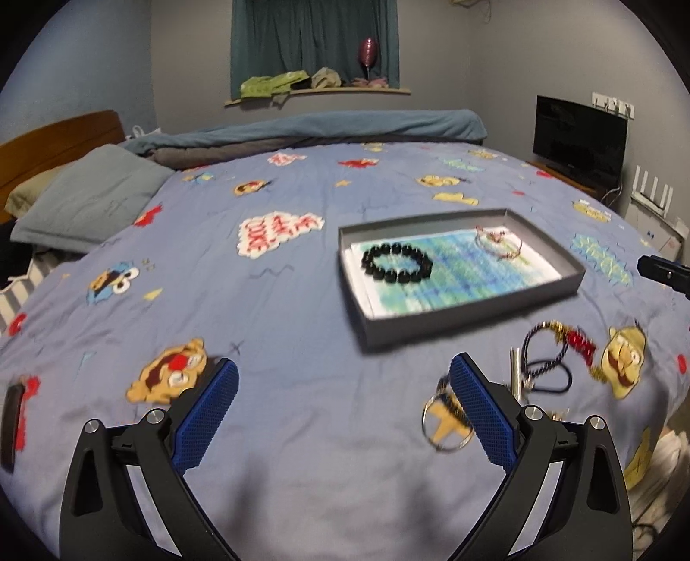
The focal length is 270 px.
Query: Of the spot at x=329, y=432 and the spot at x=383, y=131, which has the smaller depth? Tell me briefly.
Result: The spot at x=329, y=432 is closer.
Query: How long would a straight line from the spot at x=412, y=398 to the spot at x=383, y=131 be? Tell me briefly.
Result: About 118.9 centimetres apart.
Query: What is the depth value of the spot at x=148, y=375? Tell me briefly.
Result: 20.4 centimetres or so.
